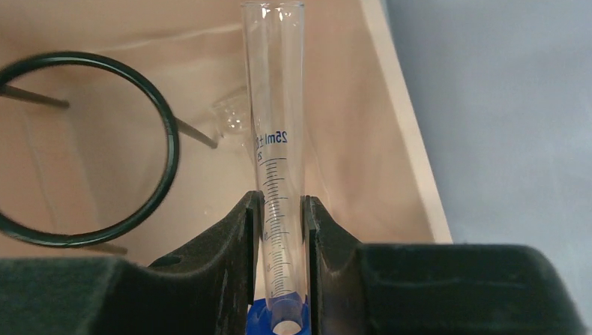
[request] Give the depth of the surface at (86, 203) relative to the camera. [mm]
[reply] 239 mm
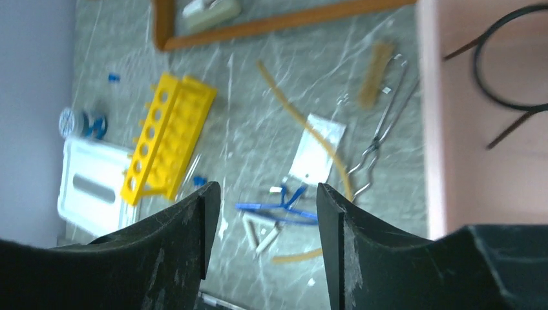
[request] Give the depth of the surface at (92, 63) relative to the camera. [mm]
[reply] 677 mm
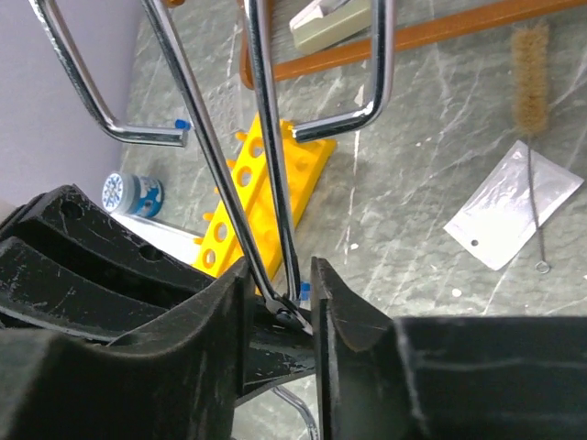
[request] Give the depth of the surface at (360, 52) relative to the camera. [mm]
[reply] 420 mm
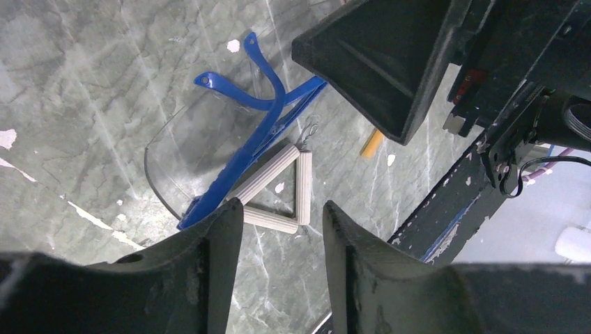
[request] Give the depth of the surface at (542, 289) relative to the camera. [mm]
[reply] 32 mm
